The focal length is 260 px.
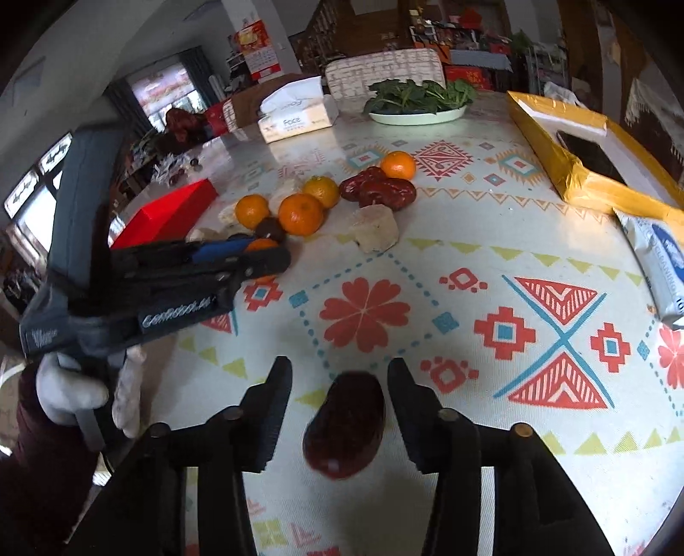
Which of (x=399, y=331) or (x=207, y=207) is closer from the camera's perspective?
(x=399, y=331)

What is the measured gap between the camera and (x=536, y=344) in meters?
0.112

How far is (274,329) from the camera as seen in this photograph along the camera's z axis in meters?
0.170

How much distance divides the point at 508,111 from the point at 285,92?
41.6 centimetres

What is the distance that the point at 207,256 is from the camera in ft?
0.570

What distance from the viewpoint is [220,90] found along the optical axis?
4616mm

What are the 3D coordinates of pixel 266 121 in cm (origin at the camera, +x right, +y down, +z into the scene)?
(-13.6, -33.3, 41.1)

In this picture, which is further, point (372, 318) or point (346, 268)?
point (346, 268)

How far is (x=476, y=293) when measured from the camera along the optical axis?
142 mm

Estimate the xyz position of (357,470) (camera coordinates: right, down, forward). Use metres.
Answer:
(0.008, 0.074, 0.093)

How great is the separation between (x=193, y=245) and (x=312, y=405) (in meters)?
0.140

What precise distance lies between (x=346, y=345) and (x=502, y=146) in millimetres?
306

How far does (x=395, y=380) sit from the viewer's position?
0.096 m

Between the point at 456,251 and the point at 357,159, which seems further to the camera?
the point at 357,159

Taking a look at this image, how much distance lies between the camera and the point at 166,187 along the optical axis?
0.583 meters

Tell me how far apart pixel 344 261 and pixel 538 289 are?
0.136m

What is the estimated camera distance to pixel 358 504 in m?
0.093

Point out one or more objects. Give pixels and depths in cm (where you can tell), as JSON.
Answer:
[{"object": "dark red date", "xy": [344, 427], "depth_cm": 9.5}, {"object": "tangerine", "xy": [262, 244]}]
